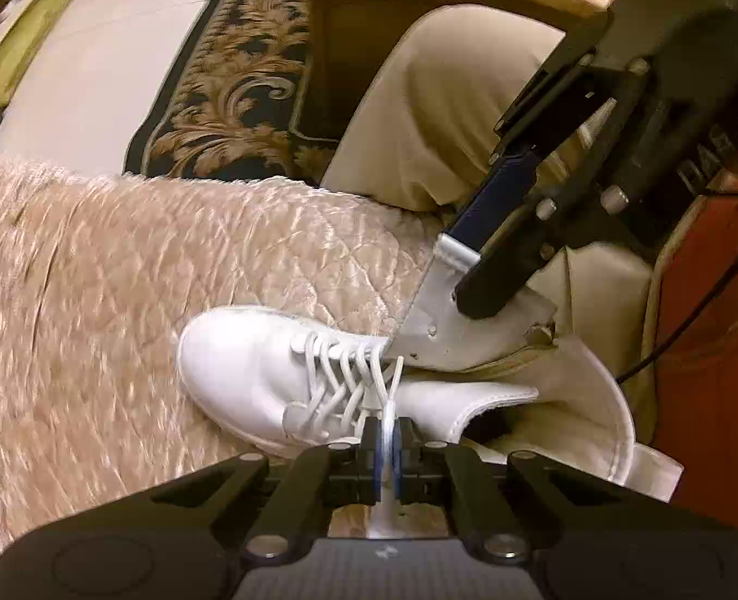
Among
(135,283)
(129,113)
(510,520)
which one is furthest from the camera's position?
(129,113)

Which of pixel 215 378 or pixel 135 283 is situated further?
pixel 135 283

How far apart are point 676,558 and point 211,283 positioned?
1.184 feet

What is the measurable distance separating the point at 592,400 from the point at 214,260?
1.044 feet

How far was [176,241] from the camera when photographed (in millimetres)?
353

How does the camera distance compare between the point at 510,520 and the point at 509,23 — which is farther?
the point at 509,23

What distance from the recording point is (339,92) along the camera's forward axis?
2.173 ft

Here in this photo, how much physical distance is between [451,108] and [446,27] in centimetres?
6.4

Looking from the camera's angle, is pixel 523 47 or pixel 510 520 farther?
pixel 523 47

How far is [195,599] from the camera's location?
0.138 ft

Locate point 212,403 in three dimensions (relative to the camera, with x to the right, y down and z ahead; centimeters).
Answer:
(-11.4, 7.3, 27.1)

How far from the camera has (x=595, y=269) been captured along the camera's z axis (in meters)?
0.267

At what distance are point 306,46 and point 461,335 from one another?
3.245 feet

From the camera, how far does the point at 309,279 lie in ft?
1.134

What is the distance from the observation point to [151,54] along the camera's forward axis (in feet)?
2.948

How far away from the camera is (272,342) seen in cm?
26.3

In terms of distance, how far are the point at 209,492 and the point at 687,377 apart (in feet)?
0.836

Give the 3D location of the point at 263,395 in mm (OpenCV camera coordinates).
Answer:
(-71, 63, 259)

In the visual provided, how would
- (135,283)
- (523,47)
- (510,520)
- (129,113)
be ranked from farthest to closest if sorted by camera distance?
1. (129,113)
2. (135,283)
3. (523,47)
4. (510,520)

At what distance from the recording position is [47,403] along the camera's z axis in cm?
31.6

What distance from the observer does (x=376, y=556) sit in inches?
2.16

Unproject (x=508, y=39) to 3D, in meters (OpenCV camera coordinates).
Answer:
(0.092, -0.180, 0.223)

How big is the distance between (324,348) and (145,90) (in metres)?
1.053
